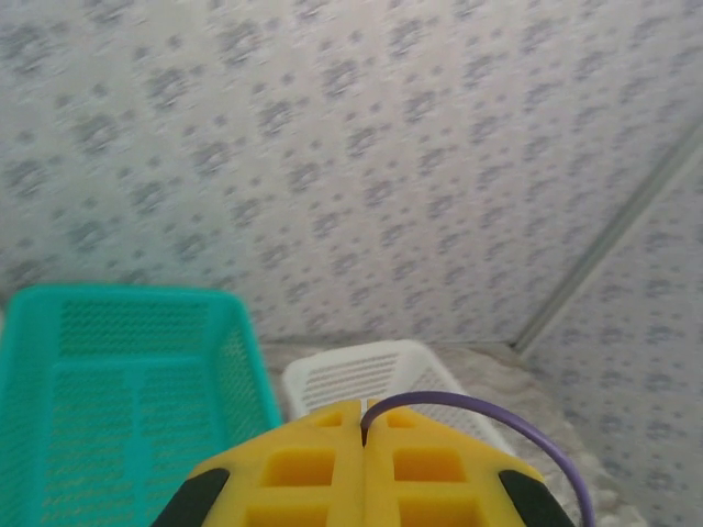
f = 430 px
lens-to-surface at (628, 45) distance (cm) = 60.6
foreground pick, the surface at (258, 63) vs the surface at (438, 350) = surface at (258, 63)
depth of the surface at (590, 100) (cm) = 64.5
the surface at (30, 448) depth (cm) = 43.7
the surface at (593, 483) camera depth (cm) = 74.1
the surface at (68, 451) distance from viewpoint (cm) = 46.0
